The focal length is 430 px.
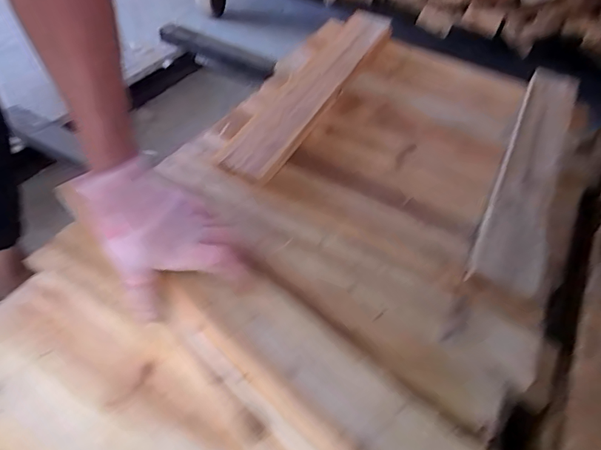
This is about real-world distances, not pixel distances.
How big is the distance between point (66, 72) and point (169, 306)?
0.708ft

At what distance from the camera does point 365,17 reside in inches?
30.99

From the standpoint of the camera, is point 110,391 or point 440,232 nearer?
point 110,391

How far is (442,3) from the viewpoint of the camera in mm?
936

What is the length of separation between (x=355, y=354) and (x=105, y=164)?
0.895ft

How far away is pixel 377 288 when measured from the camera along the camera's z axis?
468mm

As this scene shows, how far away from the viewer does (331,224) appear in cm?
53.0

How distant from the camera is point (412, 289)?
46.3 centimetres

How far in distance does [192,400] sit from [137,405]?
0.05m

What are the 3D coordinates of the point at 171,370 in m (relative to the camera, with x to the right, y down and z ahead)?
(-0.121, 0.136, 0.404)

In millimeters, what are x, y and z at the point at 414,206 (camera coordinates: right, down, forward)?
(150, -24, 566)

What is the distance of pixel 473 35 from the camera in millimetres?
853

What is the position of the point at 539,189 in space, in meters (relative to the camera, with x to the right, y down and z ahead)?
(0.315, -0.046, 0.568)

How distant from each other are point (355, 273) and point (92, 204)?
273 mm

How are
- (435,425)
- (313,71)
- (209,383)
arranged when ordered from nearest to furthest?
(435,425) → (209,383) → (313,71)

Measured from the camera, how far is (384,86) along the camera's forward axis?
0.74m

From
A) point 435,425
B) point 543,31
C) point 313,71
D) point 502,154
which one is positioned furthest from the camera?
point 543,31

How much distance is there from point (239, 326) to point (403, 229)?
251 millimetres

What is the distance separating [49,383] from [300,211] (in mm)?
315

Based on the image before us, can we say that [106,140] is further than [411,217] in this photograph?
No

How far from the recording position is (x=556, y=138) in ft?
2.12

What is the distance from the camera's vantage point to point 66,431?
36.4cm

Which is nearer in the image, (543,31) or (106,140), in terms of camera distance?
(106,140)
